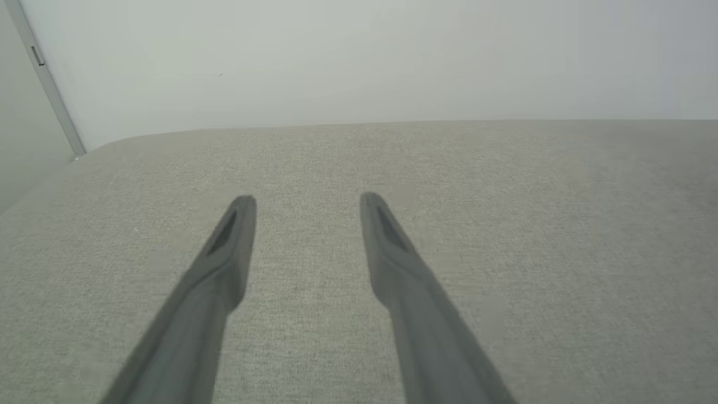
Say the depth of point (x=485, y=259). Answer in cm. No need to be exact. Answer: 26 centimeters
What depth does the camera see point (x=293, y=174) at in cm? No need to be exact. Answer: 36 centimeters
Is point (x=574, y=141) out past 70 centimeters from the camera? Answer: no
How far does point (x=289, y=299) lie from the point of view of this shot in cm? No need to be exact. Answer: 23 centimeters
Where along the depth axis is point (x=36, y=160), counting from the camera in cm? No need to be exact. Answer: 56 centimeters
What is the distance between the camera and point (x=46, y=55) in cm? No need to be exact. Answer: 57 centimeters
